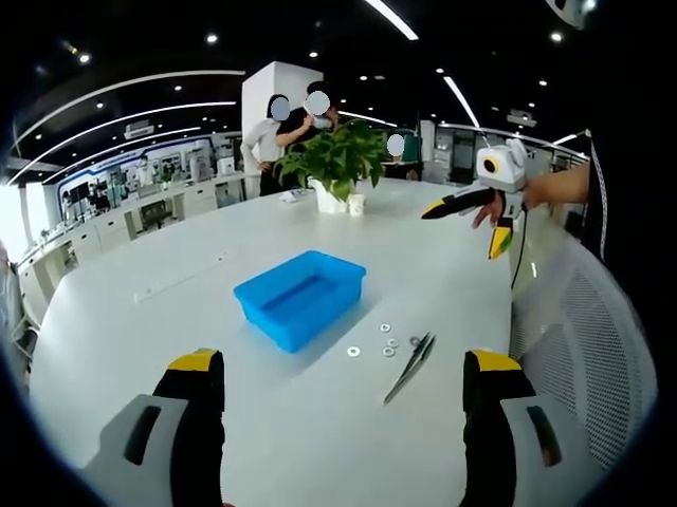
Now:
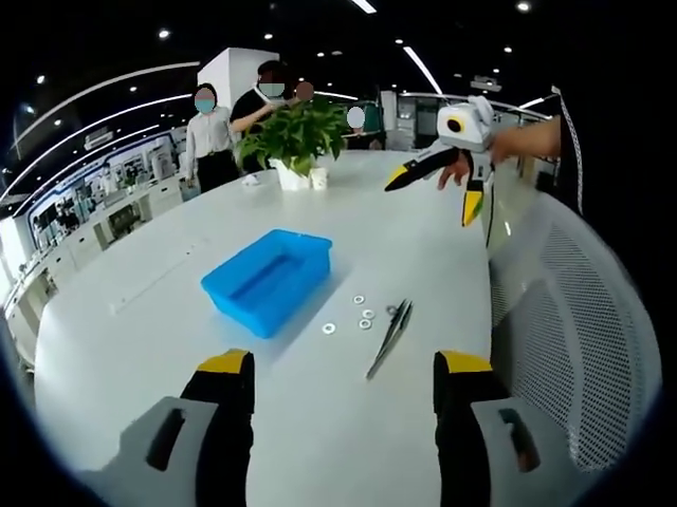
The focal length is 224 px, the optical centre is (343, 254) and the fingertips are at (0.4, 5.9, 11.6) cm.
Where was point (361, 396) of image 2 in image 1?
[379, 417]
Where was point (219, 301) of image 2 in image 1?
[249, 311]
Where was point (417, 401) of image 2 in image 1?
[429, 428]
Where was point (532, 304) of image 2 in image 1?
[548, 348]
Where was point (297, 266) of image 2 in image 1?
[330, 289]
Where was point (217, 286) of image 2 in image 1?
[249, 296]
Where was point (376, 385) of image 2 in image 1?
[394, 409]
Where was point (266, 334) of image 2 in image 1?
[292, 348]
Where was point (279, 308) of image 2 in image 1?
[308, 326]
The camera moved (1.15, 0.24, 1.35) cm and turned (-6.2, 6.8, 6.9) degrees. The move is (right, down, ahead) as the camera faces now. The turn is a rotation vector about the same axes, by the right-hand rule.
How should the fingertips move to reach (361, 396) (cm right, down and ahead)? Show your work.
Match in image 1: (379, 417)
Lens distortion: too large to triangulate
Estimated depth: about 18.0 cm
Right of the camera: about 1.7 cm
Down from the camera: about 13.4 cm
From the fingertips = (right, down, depth) - fingertips = (1.7, 13.4, 18.0) - (0.4, 5.9, 11.6) = (1.3, 7.5, 6.4) cm
Between the fingers? no
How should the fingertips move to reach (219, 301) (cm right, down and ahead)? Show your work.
Match in image 1: (249, 311)
Lens distortion: too large to triangulate
Estimated depth: about 24.9 cm
Right of the camera: about -15.8 cm
Down from the camera: about 5.9 cm
From the fingertips = (right, down, depth) - fingertips = (-15.8, 5.9, 24.9) - (0.4, 5.9, 11.6) = (-16.2, 0.0, 13.3) cm
Between the fingers? no
